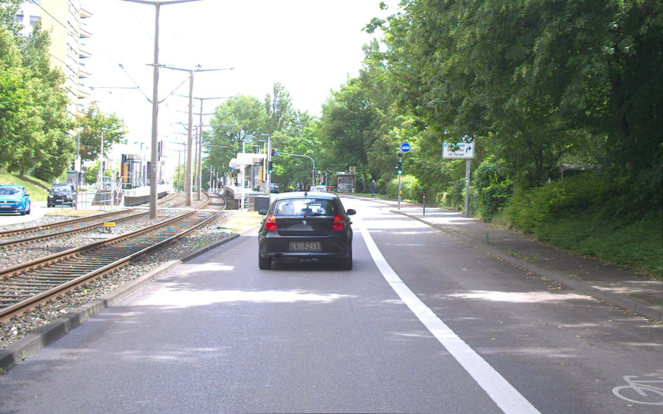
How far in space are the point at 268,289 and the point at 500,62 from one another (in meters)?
8.99

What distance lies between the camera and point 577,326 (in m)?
13.2

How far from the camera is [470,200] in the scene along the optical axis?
6535cm

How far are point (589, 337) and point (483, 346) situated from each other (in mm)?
1491

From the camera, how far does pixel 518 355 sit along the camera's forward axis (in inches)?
429

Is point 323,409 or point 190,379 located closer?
point 323,409

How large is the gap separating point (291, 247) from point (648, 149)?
10.4 meters

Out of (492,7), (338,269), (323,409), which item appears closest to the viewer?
(323,409)

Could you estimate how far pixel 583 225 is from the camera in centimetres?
2840

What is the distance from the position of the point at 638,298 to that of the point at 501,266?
7764mm

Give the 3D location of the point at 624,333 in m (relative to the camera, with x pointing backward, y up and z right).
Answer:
(-12.63, -1.39, 3.15)

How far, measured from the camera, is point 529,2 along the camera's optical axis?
759 inches

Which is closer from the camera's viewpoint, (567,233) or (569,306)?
(569,306)

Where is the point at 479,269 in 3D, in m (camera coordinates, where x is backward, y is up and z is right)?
(-21.93, -1.24, 2.78)

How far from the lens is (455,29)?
21.2 m

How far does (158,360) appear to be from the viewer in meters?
10.4

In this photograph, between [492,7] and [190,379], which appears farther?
[492,7]

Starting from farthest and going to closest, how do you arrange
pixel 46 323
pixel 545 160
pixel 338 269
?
pixel 545 160 → pixel 338 269 → pixel 46 323

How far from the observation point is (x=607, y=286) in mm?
17066

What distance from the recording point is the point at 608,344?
11787 mm

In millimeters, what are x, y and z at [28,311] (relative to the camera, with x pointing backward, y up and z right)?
(-14062, -1278, -3574)

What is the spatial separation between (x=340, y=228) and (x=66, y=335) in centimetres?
900

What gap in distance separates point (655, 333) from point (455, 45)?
10089 mm
